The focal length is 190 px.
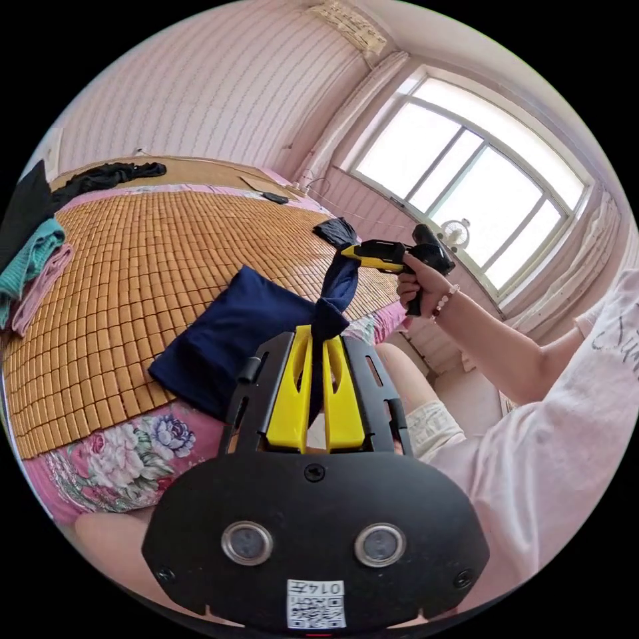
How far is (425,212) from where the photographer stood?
5.202 ft

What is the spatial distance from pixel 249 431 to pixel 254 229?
75.1 centimetres

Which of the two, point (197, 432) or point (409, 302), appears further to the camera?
point (409, 302)

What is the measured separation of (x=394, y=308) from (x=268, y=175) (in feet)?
5.775

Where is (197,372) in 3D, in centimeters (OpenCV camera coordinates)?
(-20.9, 7.6, 26.6)

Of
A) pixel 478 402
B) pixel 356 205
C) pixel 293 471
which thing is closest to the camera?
pixel 293 471

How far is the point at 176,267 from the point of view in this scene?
356mm

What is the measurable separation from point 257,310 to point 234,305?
2.08 inches

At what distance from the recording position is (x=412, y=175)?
1498mm

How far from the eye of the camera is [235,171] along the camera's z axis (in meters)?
1.128

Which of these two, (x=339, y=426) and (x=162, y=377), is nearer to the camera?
(x=339, y=426)

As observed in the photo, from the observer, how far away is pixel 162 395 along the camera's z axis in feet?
0.705

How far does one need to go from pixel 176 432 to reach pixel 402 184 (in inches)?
97.61

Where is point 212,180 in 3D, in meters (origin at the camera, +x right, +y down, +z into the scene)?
(-0.664, -0.873, 0.795)

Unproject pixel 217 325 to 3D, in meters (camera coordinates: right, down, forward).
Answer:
(-0.202, -0.003, 0.328)

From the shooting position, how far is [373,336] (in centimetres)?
61.8

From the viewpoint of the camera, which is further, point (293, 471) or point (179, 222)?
point (179, 222)

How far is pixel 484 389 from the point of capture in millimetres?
997

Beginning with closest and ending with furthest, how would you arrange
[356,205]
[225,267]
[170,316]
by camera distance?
1. [170,316]
2. [225,267]
3. [356,205]

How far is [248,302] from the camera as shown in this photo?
399 mm

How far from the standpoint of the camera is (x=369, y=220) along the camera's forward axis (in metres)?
1.786

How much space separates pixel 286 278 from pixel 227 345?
29.3 cm

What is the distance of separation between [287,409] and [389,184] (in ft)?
7.980
